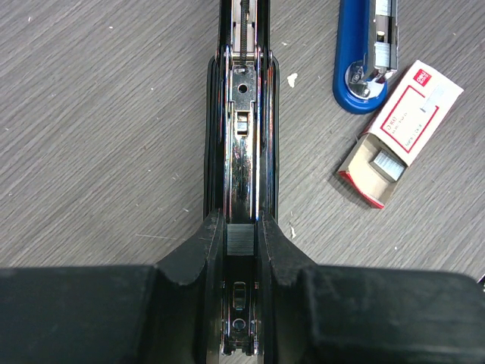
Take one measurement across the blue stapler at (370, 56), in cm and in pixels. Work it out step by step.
Actual span ≈ 4.2 cm
Edge pixels: (336, 56), (397, 56)
Apparent span = 397 - 336 = 61 px
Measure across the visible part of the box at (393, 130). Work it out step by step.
Actual span ≈ 3.8 cm
Edge pixels: (374, 118), (421, 149)
Apparent span = √((421 - 374)² + (149 - 118)²) = 56 px
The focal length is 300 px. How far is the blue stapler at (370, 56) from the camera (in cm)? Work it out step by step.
Distance from the camera = focal length × actual span / apparent span = 300 × 4.2 / 61 = 20.7 cm
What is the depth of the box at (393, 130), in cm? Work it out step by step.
Distance from the camera = focal length × actual span / apparent span = 300 × 3.8 / 56 = 20.4 cm
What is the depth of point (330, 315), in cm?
3.2
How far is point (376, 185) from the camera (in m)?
0.202
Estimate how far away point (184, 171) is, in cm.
19.7
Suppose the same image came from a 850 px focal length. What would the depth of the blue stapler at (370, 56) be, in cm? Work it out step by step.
Distance from the camera = focal length × actual span / apparent span = 850 × 4.2 / 61 = 58.5 cm
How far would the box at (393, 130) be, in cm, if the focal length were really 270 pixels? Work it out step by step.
Distance from the camera = focal length × actual span / apparent span = 270 × 3.8 / 56 = 18.3 cm
